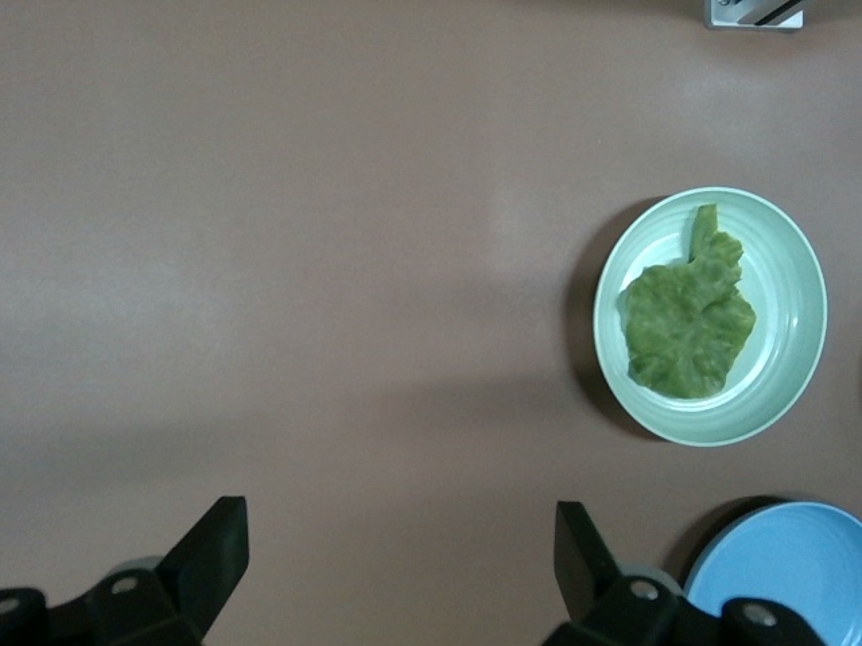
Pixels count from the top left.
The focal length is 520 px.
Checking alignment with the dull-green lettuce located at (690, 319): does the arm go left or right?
Going by the photo, right.
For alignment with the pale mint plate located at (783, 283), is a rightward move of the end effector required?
Yes.
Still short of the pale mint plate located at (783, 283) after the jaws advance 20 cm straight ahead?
Yes.
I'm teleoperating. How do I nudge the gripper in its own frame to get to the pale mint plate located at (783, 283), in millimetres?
Shift 290 mm to the right, 77 mm up and 260 mm forward.
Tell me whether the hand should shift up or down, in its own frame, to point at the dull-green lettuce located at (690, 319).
Move the gripper up.
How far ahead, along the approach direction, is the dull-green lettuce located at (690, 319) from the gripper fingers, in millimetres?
Looks like 244 mm.
